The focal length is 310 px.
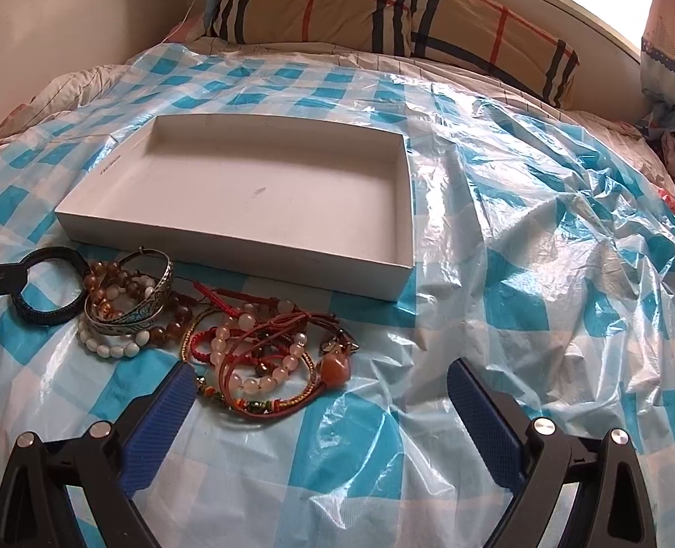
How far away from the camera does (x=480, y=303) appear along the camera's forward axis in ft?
0.594

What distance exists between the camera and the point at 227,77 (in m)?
0.550

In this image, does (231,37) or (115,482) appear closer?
(115,482)

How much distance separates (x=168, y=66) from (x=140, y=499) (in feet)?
2.783

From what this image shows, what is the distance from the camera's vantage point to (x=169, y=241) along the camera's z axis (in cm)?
18.9

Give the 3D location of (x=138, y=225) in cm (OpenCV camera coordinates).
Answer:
(-13.7, -3.5, 18.0)

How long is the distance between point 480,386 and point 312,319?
0.348 feet

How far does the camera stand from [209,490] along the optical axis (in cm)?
9.9

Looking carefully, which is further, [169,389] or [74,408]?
[74,408]

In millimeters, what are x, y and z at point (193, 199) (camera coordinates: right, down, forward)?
(-126, -66, 247)

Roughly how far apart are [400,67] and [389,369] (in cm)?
74.6

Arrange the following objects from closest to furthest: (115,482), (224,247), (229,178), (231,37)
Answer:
(115,482), (224,247), (229,178), (231,37)

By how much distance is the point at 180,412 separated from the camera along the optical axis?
0.293 ft

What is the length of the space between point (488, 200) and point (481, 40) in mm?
808

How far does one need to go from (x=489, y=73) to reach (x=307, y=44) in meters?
0.540

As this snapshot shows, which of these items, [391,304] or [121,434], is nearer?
[121,434]

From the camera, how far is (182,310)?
0.559 ft

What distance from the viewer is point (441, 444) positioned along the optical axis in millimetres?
131

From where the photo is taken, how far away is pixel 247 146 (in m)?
0.308

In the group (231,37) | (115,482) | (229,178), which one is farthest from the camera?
(231,37)

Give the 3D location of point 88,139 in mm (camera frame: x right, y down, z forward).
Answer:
(-346, -193, 296)

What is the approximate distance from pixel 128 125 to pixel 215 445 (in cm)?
44.0

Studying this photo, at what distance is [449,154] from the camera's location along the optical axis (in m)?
0.317
